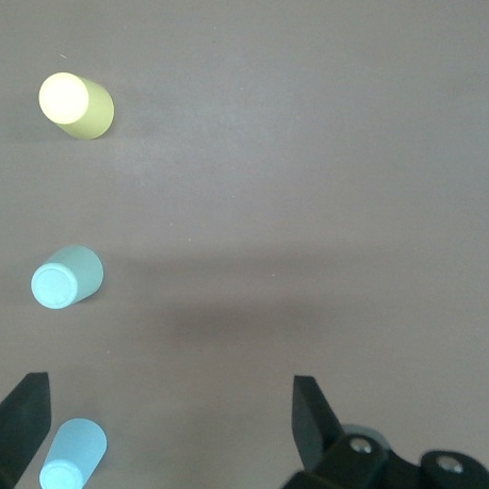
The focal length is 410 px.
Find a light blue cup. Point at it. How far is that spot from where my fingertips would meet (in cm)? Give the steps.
Where the fingertips would meet: pixel (175, 385), depth ≈ 16.4 cm
Light blue cup: pixel (78, 446), depth ≈ 55.2 cm
Forward = object depth - fingertip depth = 55.2 - 16.4 = 38.8 cm
Right of the fingertips ≈ -15.7 cm
Down from the fingertips ≈ 22.6 cm
Distance = √(forward² + right² + down²) = √(38.8² + (-15.7)² + 22.6²) = 47.6 cm
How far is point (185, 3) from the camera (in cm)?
52.2
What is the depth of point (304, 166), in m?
0.544
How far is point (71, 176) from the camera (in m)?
0.554
